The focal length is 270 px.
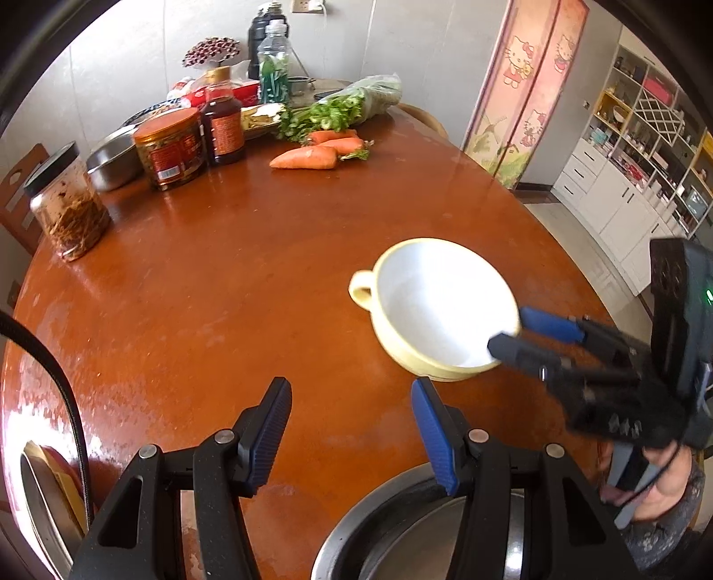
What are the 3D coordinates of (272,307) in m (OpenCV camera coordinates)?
(-0.066, -0.004, 0.215)

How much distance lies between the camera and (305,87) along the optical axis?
55.9 centimetres

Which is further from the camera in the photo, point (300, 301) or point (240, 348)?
point (300, 301)

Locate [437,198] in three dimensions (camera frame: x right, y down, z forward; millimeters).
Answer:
(113, -153, 336)

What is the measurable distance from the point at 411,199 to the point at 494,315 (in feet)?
0.649

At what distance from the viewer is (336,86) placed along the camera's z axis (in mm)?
667

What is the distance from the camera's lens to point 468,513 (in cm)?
4.9

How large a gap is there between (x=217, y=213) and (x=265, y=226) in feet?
0.228

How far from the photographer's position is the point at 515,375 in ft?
0.678

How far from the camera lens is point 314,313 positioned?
0.217 meters

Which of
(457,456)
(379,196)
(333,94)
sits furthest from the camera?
(333,94)

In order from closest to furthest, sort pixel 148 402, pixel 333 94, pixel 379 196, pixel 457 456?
pixel 457 456, pixel 148 402, pixel 379 196, pixel 333 94

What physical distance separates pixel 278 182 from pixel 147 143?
0.198 m

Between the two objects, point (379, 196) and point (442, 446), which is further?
point (379, 196)

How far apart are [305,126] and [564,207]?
10.268ft

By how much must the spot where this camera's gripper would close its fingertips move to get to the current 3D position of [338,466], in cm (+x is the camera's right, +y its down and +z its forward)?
(-0.9, 6.5, 2.7)

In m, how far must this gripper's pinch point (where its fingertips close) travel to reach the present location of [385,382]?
0.069

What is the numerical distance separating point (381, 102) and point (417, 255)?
17.40 inches

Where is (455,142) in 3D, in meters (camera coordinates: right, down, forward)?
(0.628, -1.047, 1.379)

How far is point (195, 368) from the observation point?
0.178m

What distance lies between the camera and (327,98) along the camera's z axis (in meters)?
0.413

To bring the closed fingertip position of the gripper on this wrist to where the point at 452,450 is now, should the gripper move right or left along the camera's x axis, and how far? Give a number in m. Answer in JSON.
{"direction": "right", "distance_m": 0.030}

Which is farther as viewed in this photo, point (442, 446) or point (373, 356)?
point (373, 356)

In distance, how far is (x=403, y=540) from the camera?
0.090 metres

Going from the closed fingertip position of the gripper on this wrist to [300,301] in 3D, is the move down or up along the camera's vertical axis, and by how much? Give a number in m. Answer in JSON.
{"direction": "up", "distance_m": 0.043}

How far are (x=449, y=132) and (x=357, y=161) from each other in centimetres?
137.0

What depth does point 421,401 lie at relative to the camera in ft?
0.337
